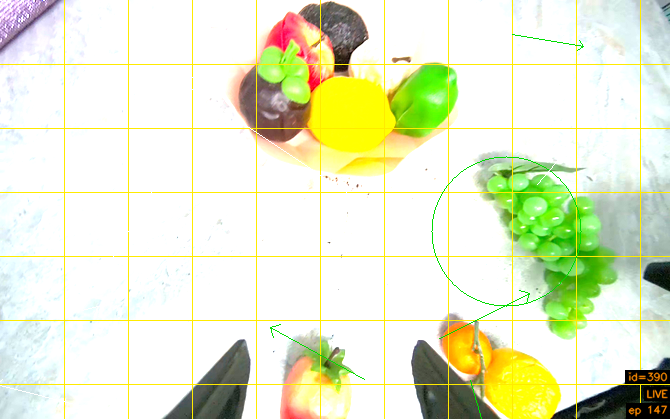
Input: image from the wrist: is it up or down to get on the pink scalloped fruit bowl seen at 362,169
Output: Up
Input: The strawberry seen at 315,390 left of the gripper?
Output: Yes
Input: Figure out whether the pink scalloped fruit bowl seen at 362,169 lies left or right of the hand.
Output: Right
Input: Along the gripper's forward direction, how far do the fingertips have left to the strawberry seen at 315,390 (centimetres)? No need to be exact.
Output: 4cm
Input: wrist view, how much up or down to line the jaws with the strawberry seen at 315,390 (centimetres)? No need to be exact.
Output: Down 11cm
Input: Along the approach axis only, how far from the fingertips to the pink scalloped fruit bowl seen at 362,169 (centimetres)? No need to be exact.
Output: 15cm
